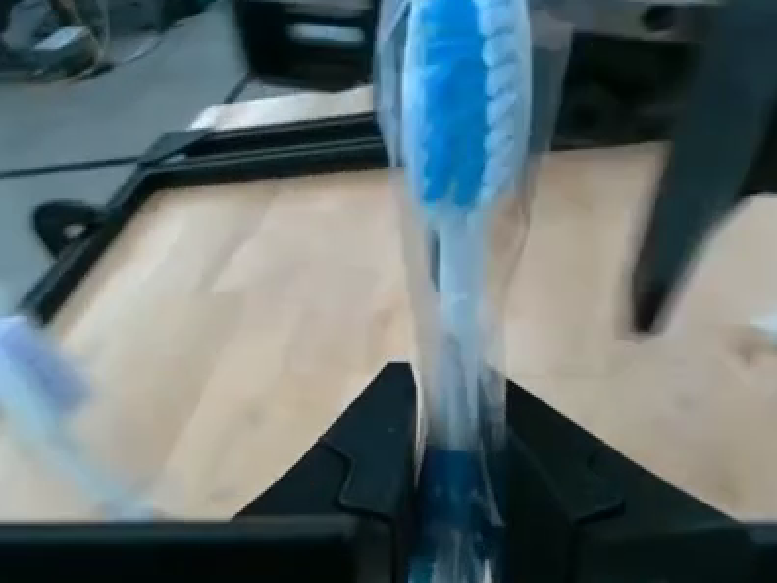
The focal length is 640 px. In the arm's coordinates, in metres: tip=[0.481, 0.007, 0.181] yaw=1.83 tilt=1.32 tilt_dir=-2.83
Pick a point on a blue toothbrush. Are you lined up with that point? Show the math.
Blue toothbrush: pixel (446, 150)
Spot straight below the gripper: below the picture
Error right in the picture ~ 0.008 m
Error up in the picture ~ -0.010 m, ignoring height (the point only appears above the landing spot because of the viewpoint)
Picture right, in the arm's axes = (cos(yaw), sin(yaw)) = (cos(1.83), sin(1.83)) = (-0.256, 0.967)
Picture up, in the arm's axes = (-sin(yaw), cos(yaw)) = (-0.967, -0.256)
Move = error right * picture right + error up * picture up = 0.008 * (-0.256, 0.967) + (-0.010) * (-0.967, -0.256) = (0.008, 0.010) m
New position = tip + move = (0.481, 0.007) + (0.008, 0.010) = (0.489, 0.017) m
Distance to move = sqrt(0.008**2 + 0.010**2) = 0.013 m
Lined up (within 0.02 m)? 0.013 < 0.02, so yes
